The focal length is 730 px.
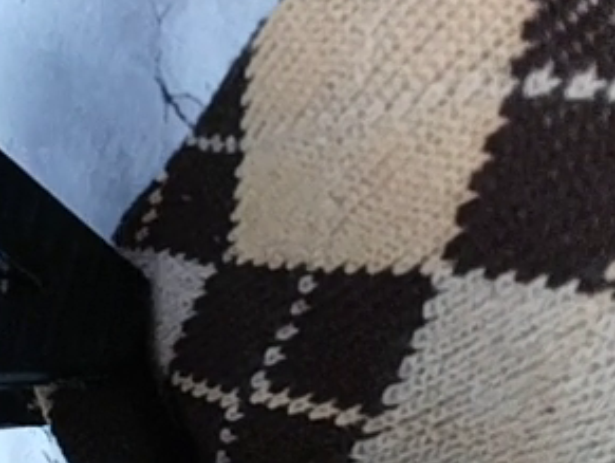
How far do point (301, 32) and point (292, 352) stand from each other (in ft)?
0.12

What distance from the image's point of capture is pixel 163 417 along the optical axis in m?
0.10

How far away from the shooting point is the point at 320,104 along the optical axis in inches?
3.00

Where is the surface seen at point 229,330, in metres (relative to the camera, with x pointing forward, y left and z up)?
(0.090, 0.010, -0.012)

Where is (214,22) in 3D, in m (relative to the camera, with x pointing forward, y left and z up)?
(0.101, 0.013, 0.030)

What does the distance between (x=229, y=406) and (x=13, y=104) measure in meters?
0.10

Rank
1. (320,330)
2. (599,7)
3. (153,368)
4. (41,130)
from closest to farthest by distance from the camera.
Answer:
(599,7) → (320,330) → (153,368) → (41,130)

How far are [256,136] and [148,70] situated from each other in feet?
0.12

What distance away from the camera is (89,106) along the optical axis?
0.419 ft

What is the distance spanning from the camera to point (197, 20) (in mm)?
104

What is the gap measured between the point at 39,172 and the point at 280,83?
0.08m

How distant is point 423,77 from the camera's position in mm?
66

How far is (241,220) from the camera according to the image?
0.288 ft

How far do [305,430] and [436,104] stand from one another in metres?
0.04

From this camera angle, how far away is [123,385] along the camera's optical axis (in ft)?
0.33

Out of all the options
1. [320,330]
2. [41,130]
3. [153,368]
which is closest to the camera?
[320,330]

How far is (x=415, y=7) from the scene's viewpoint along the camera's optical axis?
6.6cm

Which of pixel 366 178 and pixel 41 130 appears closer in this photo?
pixel 366 178

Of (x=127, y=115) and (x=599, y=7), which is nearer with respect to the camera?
(x=599, y=7)

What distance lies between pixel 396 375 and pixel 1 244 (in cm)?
5.4

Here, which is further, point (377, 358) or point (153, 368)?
point (153, 368)

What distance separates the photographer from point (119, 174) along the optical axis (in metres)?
0.12

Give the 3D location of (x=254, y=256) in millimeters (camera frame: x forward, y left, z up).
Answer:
(87, 6, -3)
